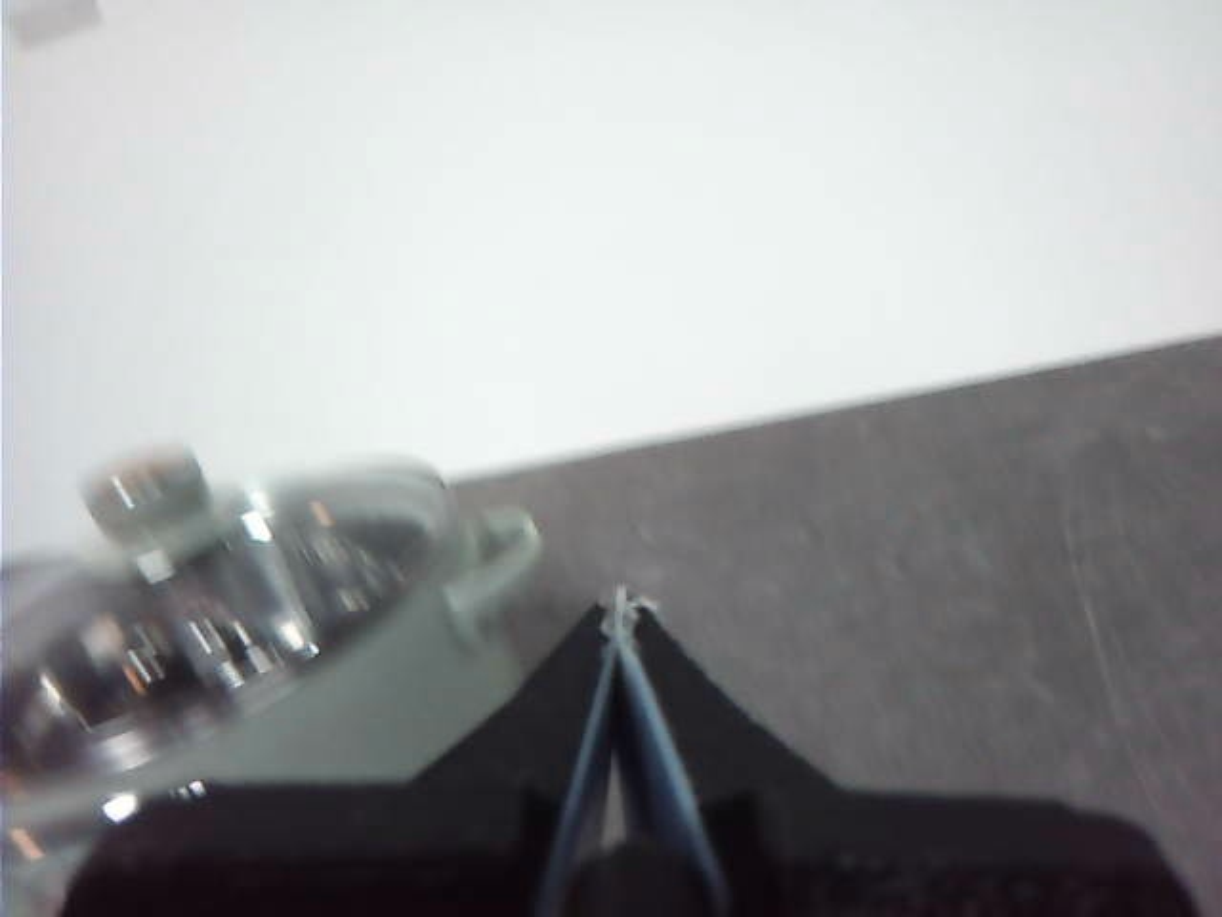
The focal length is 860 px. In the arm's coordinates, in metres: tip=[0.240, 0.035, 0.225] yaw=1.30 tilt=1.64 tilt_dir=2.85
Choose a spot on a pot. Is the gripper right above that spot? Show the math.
Pot: at (384, 709)
Going straight down, the gripper lands: below the picture
Gap right in the picture: about -0.113 m
Gap up in the picture: about 0.161 m
Picture right, in the arm's axes = (cos(yaw), sin(yaw)) = (cos(1.30), sin(1.30)) = (0.267, 0.964)
Picture up, in the arm's axes = (-sin(yaw), cos(yaw)) = (-0.964, 0.267)
Move = gap right * picture right + gap up * picture up = -0.113 * (0.267, 0.964) + 0.161 * (-0.964, 0.267) = (-0.185, -0.066) m
New position = tip + move = (0.240, 0.035) + (-0.185, -0.066) = (0.055, -0.031) m
Length of the move = sqrt((-0.185)^2 + (-0.066)^2) = 0.196 m
Lined up (within 0.02 m)? 0.196 >= 0.02, so no
